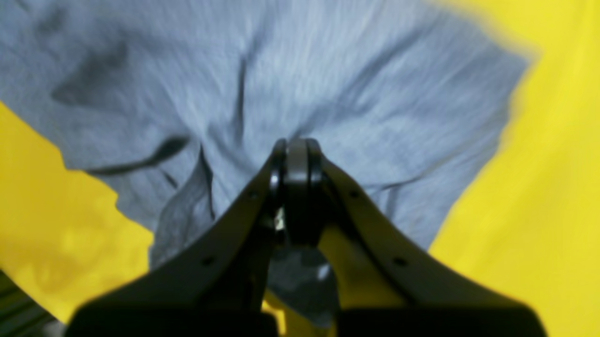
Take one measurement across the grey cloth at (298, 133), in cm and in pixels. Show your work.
Real size ~ 31.9 cm
Edge pixels: (39, 133), (499, 133)
Apparent size = 499 - 39 = 460 px
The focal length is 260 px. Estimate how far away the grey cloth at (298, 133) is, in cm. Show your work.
Depth = focal length * real size / apparent size = 260 * 31.9 / 460 = 18.0 cm
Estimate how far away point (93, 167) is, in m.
0.17
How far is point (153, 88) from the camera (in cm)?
17.7
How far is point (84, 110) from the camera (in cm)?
17.3
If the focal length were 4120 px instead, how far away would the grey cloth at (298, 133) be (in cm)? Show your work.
Depth = focal length * real size / apparent size = 4120 * 31.9 / 460 = 285.7 cm
